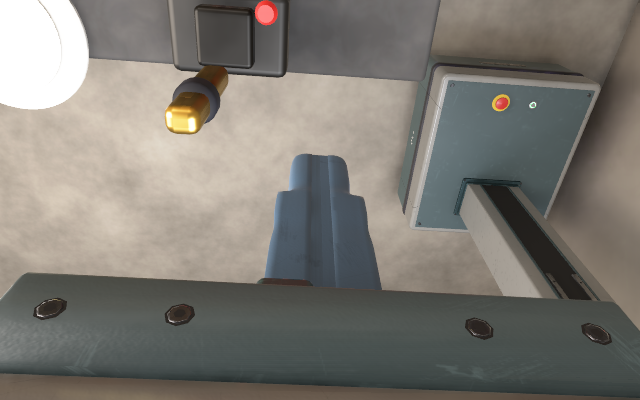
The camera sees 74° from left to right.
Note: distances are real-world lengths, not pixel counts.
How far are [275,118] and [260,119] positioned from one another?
5.2 cm

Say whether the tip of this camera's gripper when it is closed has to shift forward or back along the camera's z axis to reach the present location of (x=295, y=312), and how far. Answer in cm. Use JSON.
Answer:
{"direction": "back", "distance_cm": 9.2}

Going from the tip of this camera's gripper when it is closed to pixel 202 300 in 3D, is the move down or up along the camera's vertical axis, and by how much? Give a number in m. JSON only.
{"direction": "down", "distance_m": 0.026}

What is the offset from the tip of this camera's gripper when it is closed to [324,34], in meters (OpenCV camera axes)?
(0.006, -0.196, 0.360)

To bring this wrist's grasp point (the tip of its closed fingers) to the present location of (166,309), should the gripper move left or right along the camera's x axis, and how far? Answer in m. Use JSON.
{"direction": "left", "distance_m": 0.025}

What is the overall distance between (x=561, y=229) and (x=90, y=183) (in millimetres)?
1762

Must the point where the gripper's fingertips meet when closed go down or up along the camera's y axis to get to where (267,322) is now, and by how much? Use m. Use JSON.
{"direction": "down", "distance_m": 0.029}

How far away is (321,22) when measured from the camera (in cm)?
51.6

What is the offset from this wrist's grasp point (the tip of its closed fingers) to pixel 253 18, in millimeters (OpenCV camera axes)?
(-68, -178, 271)

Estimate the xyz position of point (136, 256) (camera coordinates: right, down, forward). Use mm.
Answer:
(-759, 234, 1747)

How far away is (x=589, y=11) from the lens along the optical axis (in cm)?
128.3

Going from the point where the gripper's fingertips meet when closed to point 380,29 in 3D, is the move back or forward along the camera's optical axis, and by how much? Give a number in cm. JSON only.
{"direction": "forward", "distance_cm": 35.7}

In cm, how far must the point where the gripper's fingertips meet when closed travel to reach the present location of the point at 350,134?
133.9

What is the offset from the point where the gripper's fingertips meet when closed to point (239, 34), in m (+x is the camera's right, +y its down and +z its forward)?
(-0.082, -0.162, 0.271)

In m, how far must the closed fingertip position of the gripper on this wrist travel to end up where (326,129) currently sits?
1.33

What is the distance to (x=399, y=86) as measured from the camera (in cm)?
139.4

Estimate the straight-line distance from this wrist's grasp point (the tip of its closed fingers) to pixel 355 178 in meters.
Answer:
1.42

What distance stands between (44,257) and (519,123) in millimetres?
1844

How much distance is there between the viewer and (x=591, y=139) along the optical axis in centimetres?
144.1

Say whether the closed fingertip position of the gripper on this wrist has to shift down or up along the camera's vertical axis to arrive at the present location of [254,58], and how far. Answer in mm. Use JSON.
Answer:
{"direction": "up", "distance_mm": 146}
